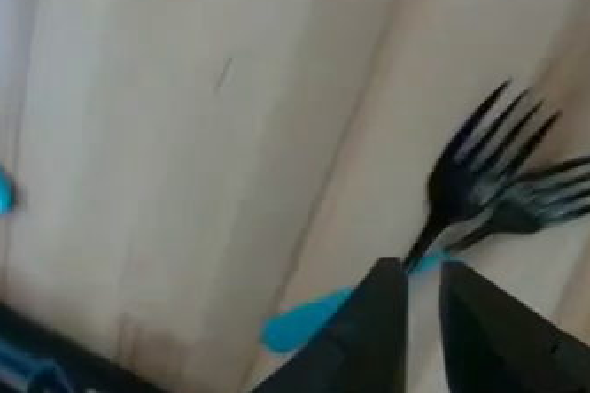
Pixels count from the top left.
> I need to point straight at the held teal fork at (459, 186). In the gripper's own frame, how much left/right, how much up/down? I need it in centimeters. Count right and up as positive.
2.3, -2.0
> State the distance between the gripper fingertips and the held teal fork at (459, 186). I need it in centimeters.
11.3
